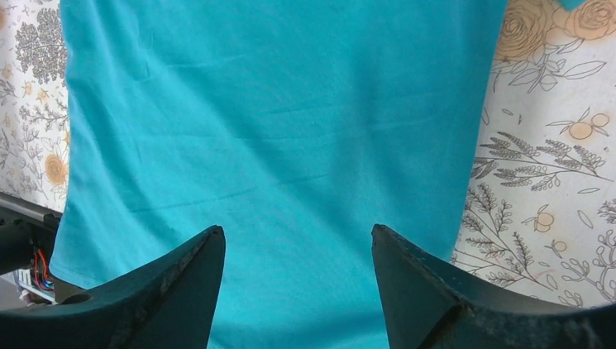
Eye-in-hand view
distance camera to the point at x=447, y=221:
0.26 m
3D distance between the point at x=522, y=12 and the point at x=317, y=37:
0.14 m
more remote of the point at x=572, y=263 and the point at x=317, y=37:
the point at x=317, y=37
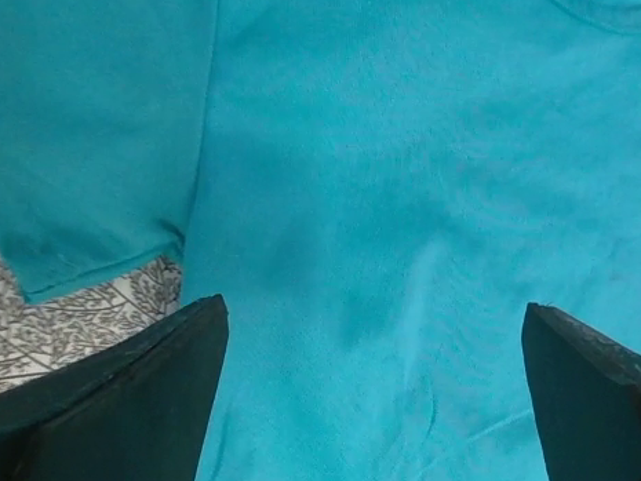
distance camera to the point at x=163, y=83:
0.20 m
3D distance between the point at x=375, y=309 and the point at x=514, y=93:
0.12 m
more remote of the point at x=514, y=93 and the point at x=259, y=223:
the point at x=514, y=93
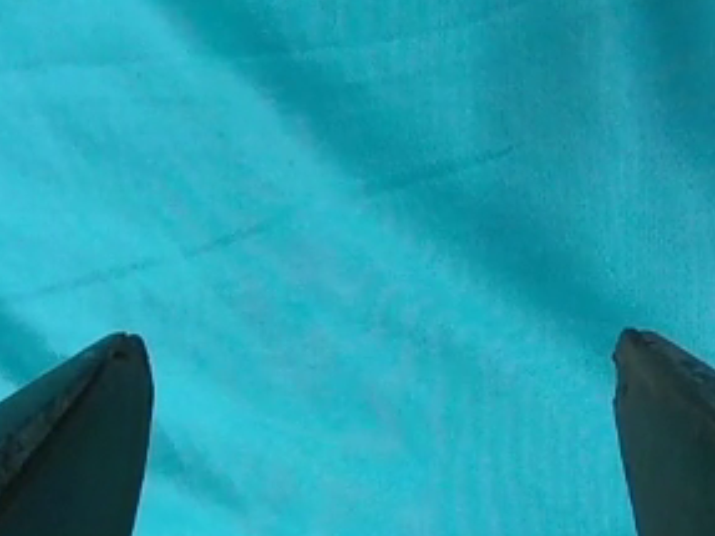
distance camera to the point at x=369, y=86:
0.28 m
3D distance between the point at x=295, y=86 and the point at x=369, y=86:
0.02 m
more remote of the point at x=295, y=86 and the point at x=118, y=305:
the point at x=118, y=305
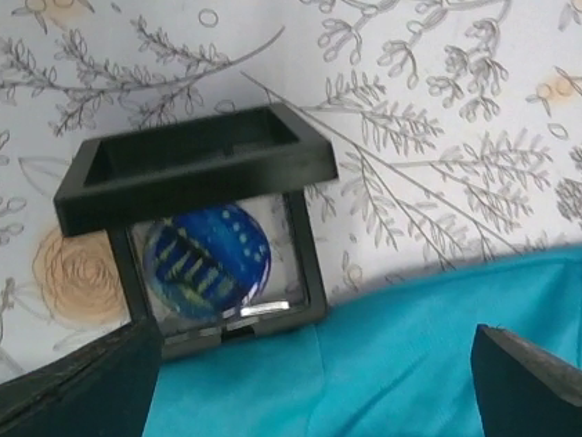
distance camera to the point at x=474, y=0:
0.23 m
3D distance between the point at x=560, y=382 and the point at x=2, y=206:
0.19 m
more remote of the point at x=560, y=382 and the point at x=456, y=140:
the point at x=456, y=140
